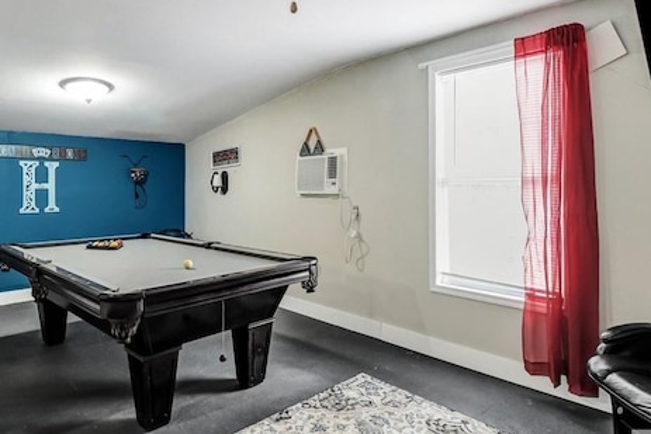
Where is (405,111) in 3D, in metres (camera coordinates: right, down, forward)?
(0.67, -0.89, 3.55)

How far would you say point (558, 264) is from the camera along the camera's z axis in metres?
2.66

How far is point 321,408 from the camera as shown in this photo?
2.61 m

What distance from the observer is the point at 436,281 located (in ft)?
11.3

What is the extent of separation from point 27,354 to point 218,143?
310 cm

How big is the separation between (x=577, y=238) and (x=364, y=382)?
5.31ft

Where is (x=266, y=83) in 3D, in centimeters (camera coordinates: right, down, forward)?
(-58, -132, 418)

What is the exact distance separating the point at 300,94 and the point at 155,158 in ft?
8.70

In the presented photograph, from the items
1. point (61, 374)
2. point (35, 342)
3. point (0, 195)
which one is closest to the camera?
point (61, 374)

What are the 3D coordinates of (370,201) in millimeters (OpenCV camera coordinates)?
(405, -147, 3873)

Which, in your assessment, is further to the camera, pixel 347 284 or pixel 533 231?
pixel 347 284

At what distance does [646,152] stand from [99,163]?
561 cm

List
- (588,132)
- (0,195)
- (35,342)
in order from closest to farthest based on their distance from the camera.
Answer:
(588,132), (35,342), (0,195)

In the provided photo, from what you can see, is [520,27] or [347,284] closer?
[520,27]

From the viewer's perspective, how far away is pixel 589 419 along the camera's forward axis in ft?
8.15

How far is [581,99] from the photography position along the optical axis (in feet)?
8.30

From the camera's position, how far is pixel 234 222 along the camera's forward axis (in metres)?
5.44

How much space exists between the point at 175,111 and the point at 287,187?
1.51m

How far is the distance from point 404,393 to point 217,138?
4.03m

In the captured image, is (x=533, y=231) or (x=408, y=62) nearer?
(x=533, y=231)

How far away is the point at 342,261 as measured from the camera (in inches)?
164

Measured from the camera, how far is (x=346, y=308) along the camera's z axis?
13.6 feet

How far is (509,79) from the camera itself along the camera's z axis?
3.10 meters
